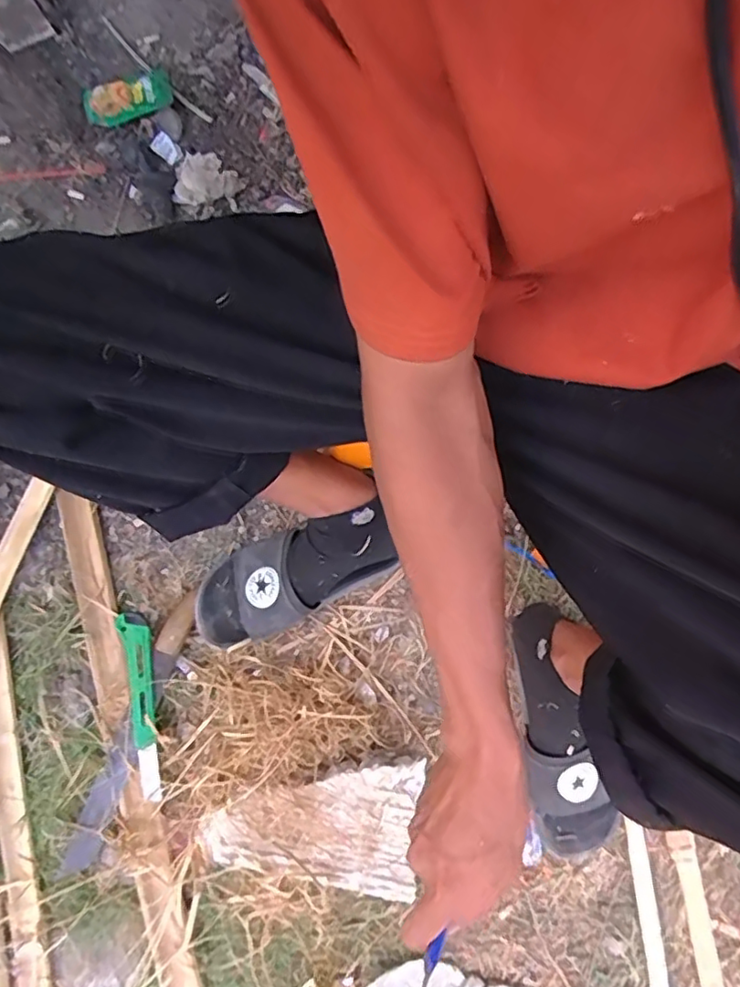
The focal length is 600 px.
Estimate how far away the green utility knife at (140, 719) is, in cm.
64.8
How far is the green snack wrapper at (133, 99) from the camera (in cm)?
81.5
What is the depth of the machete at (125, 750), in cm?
64.8
